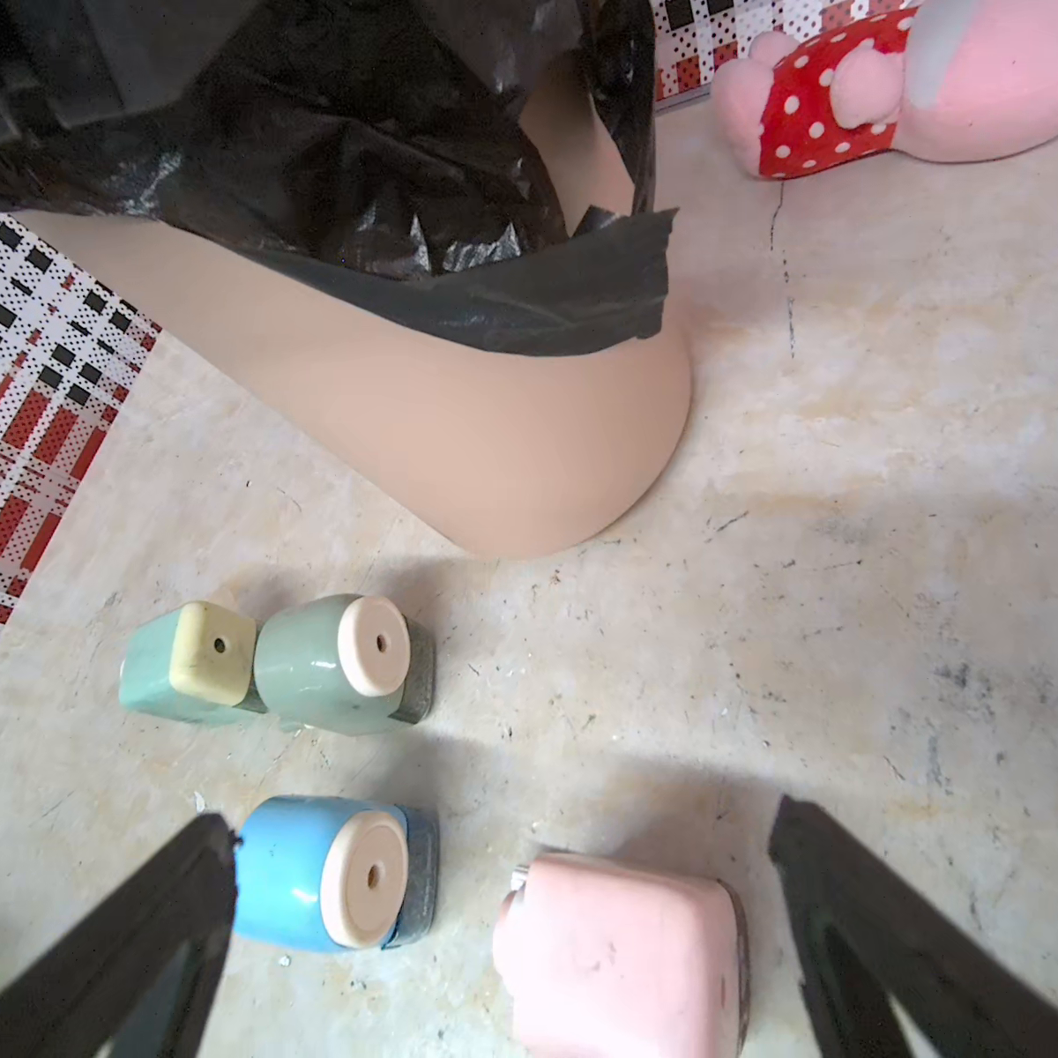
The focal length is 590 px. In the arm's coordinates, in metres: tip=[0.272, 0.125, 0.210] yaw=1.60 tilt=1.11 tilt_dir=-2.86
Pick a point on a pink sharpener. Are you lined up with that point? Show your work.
Pink sharpener: at (617, 951)
Going straight down, the gripper lands at: (681, 899)
Error right in the picture ≈ -0.022 m
Error up in the picture ≈ -0.013 m
Picture right, in the arm's axes = (cos(yaw), sin(yaw)) = (cos(1.60), sin(1.60)) = (-0.029, 1.000)
Picture up, in the arm's axes = (-sin(yaw), cos(yaw)) = (-1.000, -0.029)
Move = error right × picture right + error up × picture up = -0.022 × (-0.029, 1.000) + (-0.013) × (-1.000, -0.029) = (0.014, -0.022) m
Target = tip + move = (0.272, 0.125) + (0.014, -0.022) = (0.286, 0.103) m
Distance to move = √(0.014² + (-0.022)²) = 0.026 m
Lined up (within 0.02 m)? 0.026 ≥ 0.02, so no
